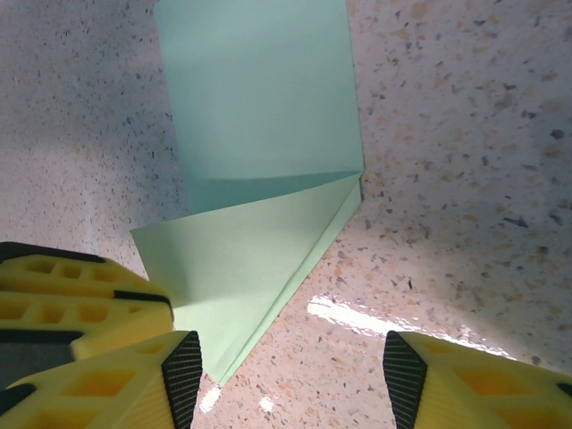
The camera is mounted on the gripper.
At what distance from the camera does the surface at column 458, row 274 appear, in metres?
0.101 metres
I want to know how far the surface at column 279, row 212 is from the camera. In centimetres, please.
13.8 centimetres
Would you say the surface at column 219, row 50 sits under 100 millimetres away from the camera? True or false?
False
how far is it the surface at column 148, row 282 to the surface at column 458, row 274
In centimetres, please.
11.8 centimetres
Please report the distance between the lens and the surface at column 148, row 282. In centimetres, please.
14.7 centimetres
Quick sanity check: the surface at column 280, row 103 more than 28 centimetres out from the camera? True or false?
False
